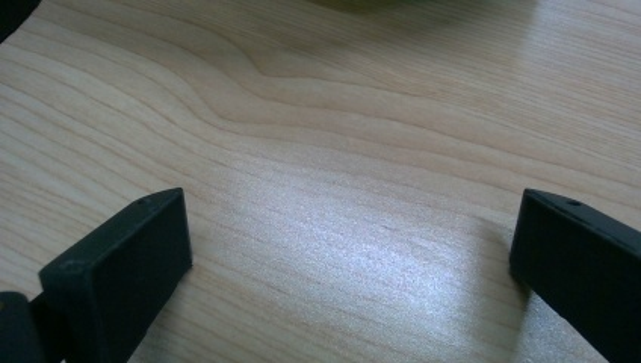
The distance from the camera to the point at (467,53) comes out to 14 cm.
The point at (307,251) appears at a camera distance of 10 cm.
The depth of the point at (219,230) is 11 cm.
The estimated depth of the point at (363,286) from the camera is 10 cm.
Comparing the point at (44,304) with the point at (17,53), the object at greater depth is the point at (17,53).
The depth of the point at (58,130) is 12 cm.
